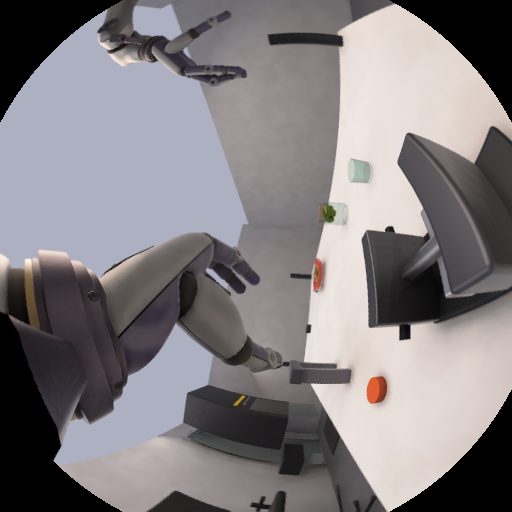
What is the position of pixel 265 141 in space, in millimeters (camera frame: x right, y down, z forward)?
(173, -2083, 2690)

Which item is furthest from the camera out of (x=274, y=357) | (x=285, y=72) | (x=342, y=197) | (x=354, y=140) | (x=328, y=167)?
(x=328, y=167)

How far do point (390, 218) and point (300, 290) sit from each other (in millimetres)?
3754

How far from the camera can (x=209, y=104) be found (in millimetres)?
2084

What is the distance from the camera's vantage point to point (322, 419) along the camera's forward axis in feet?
7.157

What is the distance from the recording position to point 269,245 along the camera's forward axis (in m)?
4.624

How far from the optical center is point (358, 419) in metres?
0.250

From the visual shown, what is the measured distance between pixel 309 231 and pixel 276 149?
248.3 centimetres

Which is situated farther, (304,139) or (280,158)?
(280,158)

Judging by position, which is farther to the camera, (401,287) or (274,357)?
(401,287)

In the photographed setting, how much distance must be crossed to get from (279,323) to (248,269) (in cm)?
376.2

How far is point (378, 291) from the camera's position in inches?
6.18

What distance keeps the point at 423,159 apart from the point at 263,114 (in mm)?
3123

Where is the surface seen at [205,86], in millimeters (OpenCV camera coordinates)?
(-816, -2738, 1767)

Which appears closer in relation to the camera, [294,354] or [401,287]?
[401,287]

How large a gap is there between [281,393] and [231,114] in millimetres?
5420

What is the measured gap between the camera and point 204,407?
70.91 inches

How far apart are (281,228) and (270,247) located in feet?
2.248

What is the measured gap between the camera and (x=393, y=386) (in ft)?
0.620

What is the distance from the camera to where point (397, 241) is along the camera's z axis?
7.02 inches

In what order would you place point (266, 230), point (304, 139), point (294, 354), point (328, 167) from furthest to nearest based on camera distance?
1. point (266, 230)
2. point (294, 354)
3. point (328, 167)
4. point (304, 139)

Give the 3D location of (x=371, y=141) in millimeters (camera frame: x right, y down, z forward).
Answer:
(335, -332, 348)

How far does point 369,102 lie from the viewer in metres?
0.280
